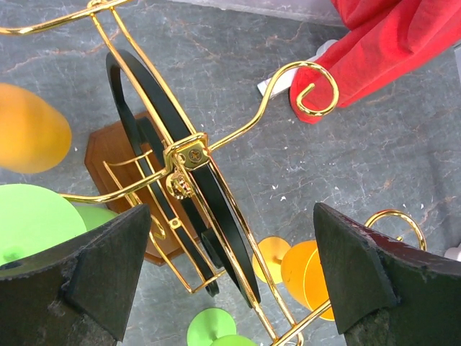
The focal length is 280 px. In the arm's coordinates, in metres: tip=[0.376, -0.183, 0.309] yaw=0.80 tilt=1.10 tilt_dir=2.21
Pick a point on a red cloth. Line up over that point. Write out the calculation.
Red cloth: at (396, 35)
Going straight down, the gripper lands at: (225, 209)
Gap right in the image ≈ 0.194 m
Gap up in the image ≈ 0.183 m
Image right, in the arm's axes = (cos(yaw), sin(yaw)) = (cos(0.80), sin(0.80)) = (0.697, 0.717)
Image up, in the arm's axes = (-sin(yaw), cos(yaw)) = (-0.717, 0.697)
Move = gap right × image right + gap up × image up = 0.194 × (0.697, 0.717) + 0.183 × (-0.717, 0.697) = (0.004, 0.267) m
Goal = tip + move = (0.376, -0.183) + (0.004, 0.267) = (0.380, 0.084) m
Length of the move = √(0.004² + 0.267²) = 0.267 m
Already lined up (within 0.02 m)? 0.267 ≥ 0.02, so no
